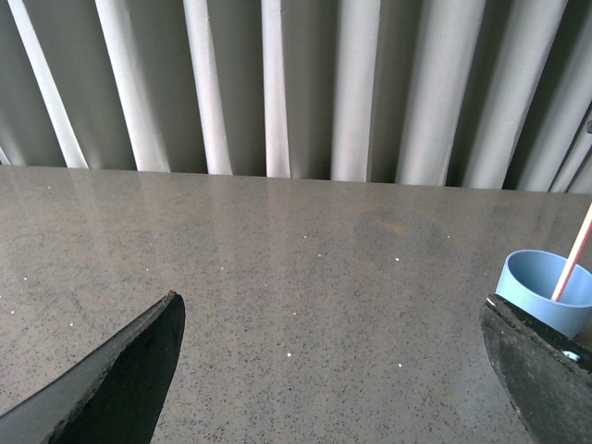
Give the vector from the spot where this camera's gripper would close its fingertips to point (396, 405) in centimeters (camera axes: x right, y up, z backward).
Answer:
(8.2, -14.0, -22.9)

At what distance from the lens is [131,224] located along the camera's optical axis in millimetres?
597

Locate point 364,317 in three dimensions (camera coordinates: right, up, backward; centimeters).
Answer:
(7.9, -10.4, -42.3)

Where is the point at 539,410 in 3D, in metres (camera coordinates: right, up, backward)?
(0.053, -0.040, -0.079)

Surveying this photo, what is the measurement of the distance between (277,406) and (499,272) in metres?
0.353

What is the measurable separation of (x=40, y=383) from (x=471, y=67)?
2.337 ft

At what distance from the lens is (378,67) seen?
60.3cm

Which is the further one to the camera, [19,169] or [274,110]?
[19,169]

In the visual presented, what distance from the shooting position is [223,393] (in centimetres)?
33.8

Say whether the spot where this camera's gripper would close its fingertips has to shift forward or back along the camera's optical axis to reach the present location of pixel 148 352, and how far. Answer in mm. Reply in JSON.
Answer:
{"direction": "back", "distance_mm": 22}

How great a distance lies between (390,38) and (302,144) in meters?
0.229

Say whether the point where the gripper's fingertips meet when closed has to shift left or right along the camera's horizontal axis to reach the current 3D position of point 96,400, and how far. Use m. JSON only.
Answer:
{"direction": "left", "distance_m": 0.044}

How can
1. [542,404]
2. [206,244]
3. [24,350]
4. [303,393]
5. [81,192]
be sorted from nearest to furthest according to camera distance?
1. [542,404]
2. [303,393]
3. [24,350]
4. [206,244]
5. [81,192]

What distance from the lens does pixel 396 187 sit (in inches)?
28.88

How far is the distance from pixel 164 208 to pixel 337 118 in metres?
0.348

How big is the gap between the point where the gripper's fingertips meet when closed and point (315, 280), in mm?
381

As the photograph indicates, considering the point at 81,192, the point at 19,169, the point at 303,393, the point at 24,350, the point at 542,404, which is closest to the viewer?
the point at 542,404

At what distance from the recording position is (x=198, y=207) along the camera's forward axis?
64.7 cm

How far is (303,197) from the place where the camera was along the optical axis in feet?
2.259

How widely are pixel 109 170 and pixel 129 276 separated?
0.397m

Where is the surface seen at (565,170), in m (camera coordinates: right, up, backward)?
(0.509, 0.106, -0.690)

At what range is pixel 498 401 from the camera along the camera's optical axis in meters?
0.334

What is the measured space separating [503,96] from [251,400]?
607mm

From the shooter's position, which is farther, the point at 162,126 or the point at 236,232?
the point at 162,126

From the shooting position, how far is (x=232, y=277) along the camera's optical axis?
0.482 m

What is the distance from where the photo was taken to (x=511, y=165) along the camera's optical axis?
2.338ft

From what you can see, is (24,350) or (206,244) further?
(206,244)
